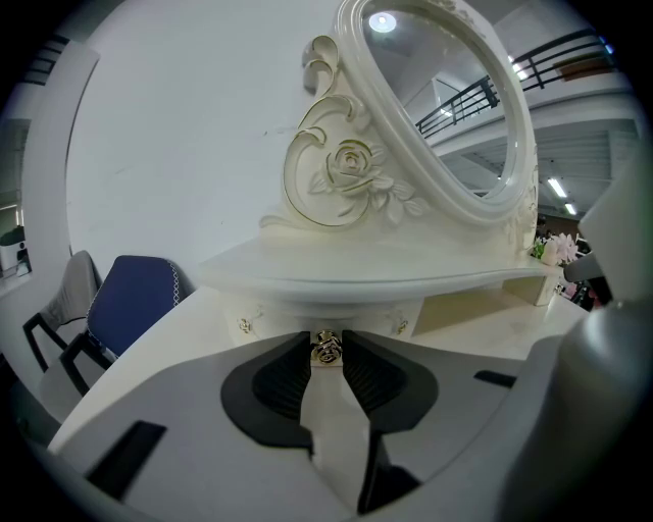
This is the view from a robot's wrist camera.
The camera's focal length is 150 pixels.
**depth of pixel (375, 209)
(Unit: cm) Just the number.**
19.9

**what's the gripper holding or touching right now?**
possibly the ornate gold knob

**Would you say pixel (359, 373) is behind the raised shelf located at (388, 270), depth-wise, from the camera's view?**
No

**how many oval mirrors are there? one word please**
one

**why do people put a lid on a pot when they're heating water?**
the lid keeps heat in, so the water boils sooner.

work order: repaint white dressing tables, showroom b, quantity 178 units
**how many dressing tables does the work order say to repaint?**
it says to repaint 178 units.

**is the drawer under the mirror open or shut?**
it looks shut.

